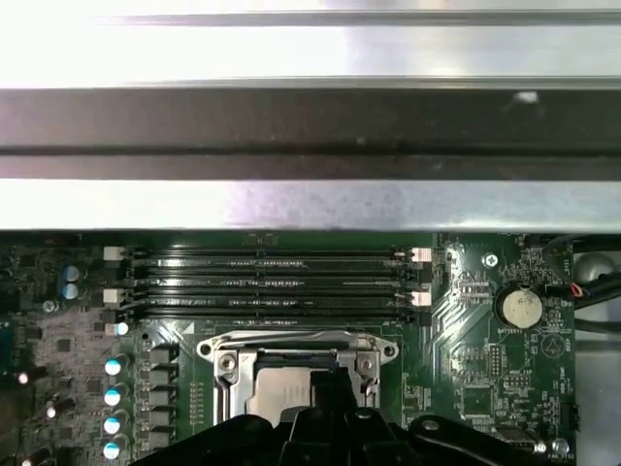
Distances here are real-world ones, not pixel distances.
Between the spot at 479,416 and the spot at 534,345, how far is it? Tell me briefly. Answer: roughly 2 inches
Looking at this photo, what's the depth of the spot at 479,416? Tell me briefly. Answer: Somewhere near 8 inches.
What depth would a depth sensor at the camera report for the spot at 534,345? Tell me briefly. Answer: It's about 8 inches away.
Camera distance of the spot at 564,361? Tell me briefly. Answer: Depth: 8 inches.
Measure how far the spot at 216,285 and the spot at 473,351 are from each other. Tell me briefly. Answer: approx 5 inches
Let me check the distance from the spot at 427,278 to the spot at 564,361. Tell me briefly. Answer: I'd say 4 inches.
